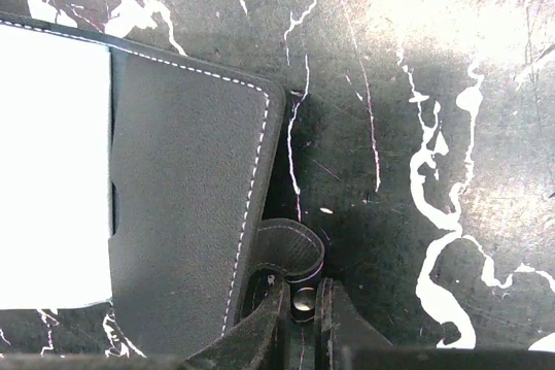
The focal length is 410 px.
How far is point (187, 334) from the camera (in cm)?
15.3
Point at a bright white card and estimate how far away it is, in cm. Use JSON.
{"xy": [56, 228], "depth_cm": 14.6}
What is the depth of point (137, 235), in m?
0.149
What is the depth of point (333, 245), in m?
0.147
